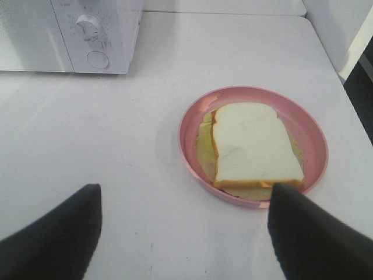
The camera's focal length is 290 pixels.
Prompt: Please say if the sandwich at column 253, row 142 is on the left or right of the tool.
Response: right

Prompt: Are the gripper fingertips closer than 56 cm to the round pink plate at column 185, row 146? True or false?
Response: True

